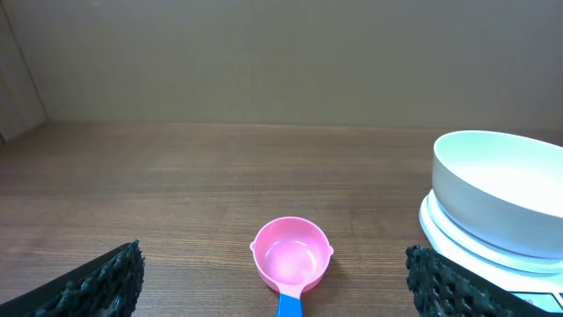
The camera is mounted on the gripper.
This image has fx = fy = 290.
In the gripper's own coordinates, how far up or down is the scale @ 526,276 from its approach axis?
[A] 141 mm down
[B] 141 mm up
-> A
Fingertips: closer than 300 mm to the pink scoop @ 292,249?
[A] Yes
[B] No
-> A
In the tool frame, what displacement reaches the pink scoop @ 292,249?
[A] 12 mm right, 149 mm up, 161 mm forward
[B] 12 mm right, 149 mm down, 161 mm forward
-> B
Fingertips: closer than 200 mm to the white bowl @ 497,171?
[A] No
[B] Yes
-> A
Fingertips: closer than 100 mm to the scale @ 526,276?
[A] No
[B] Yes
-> A
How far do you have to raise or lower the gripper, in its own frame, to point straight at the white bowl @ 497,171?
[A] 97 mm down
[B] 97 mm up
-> A
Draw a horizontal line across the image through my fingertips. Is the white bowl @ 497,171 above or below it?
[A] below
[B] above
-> B
